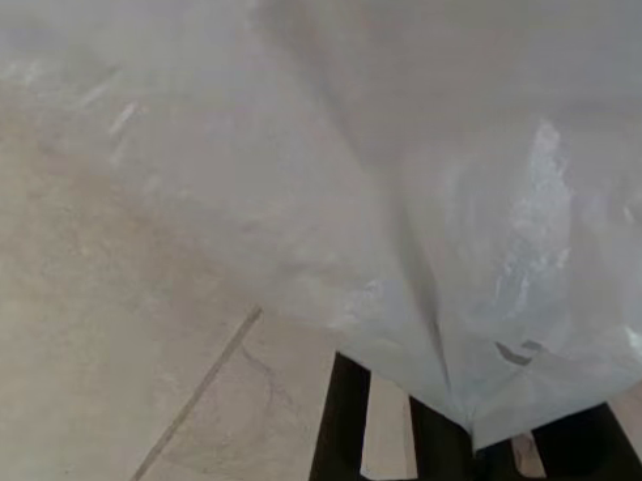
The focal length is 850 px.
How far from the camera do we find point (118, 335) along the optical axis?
0.323 meters

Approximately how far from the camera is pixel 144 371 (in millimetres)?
325

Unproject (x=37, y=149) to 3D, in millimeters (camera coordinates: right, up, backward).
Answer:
(-103, 33, -313)

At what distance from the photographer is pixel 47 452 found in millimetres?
329

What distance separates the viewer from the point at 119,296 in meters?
0.321

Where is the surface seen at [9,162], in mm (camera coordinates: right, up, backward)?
(-113, 28, -313)

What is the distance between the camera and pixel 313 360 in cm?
32.5

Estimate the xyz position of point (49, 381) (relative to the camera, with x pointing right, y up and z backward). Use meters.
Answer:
(-0.103, -0.053, -0.325)

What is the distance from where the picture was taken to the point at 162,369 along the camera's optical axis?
325mm

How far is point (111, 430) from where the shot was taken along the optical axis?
0.328 metres

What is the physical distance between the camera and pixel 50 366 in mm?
324

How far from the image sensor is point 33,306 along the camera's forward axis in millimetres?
321
